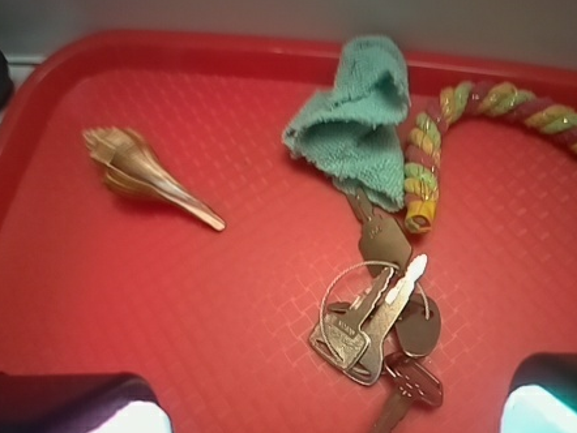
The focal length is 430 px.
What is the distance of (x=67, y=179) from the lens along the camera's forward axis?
0.801 feet

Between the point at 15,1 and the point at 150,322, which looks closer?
the point at 150,322

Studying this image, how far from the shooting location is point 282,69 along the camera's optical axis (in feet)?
0.818

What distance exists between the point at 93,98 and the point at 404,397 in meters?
0.240

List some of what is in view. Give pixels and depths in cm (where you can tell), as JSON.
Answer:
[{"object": "cloth", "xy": [357, 121], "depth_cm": 20.9}, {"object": "rope", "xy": [572, 141]}]

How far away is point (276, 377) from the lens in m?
0.187

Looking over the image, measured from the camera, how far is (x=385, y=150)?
211mm

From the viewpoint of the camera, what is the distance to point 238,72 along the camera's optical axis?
0.840 ft

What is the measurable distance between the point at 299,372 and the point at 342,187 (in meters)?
0.092

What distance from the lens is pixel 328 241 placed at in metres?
0.210

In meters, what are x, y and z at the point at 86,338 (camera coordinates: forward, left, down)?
(0.204, 0.097, 0.058)

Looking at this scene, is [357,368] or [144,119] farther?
[144,119]

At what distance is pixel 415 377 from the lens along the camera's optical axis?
0.174 metres

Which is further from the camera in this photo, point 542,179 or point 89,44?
point 89,44

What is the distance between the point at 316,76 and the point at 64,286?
0.175 meters

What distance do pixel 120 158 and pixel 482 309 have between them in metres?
0.186

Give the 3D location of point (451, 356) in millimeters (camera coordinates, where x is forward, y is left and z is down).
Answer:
(183, -72, 62)

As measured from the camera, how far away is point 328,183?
22.3cm
